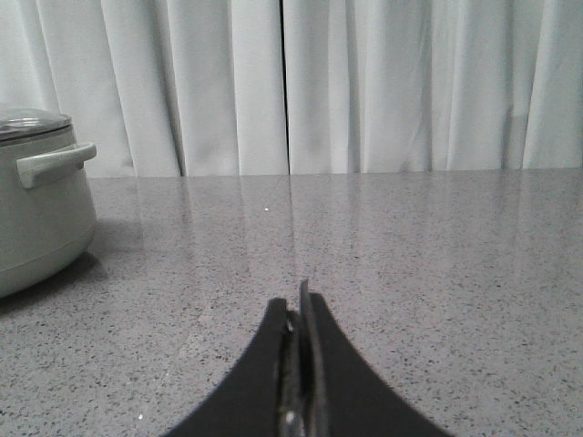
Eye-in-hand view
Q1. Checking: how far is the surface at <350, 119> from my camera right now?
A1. 75.2 centimeters.

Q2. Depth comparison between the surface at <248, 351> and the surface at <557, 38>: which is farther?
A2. The more distant is the surface at <557, 38>.

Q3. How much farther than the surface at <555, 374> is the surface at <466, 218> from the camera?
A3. The gap is 26.3 centimeters.

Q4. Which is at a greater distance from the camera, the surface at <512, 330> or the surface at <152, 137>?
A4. The surface at <152, 137> is more distant.

